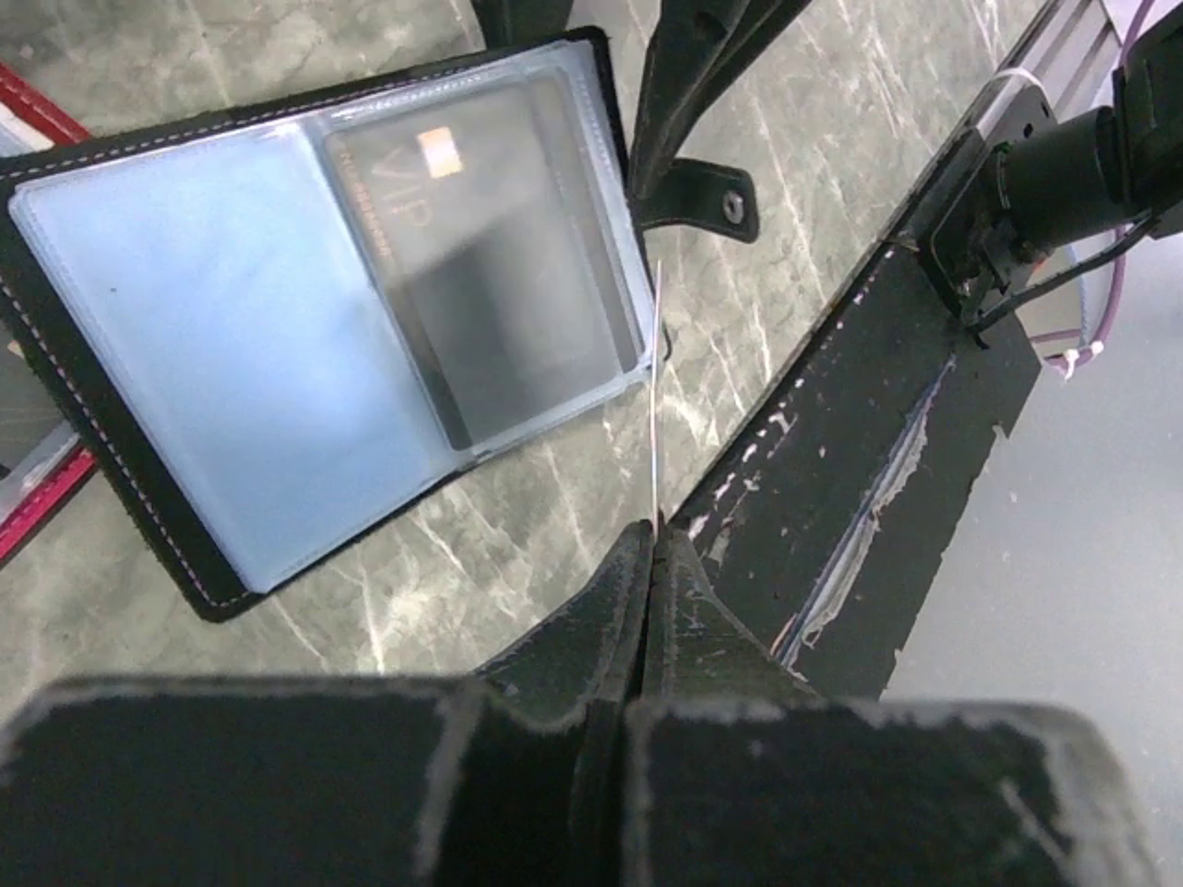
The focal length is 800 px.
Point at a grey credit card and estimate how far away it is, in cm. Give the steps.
Location: (463, 170)
Opposite edges: (438, 105), (548, 409)
Apparent span = √((548 − 438)² + (409 − 105)²) = 323 px
Actual span ≈ 8.8 cm
Depth = focal length × actual span ÷ apparent span = 800 × 8.8 ÷ 323 = 21.8 cm
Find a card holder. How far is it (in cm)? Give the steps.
Location: (317, 287)
Opposite edges: (57, 401), (643, 270)
Apparent span = √((643 − 57)² + (401 − 270)²) = 600 px
Actual span ≈ 15.1 cm
Depth = focal length × actual span ÷ apparent span = 800 × 15.1 ÷ 600 = 20.1 cm
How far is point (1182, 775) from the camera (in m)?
0.512
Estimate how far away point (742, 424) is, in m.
0.312
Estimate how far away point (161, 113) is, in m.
0.193
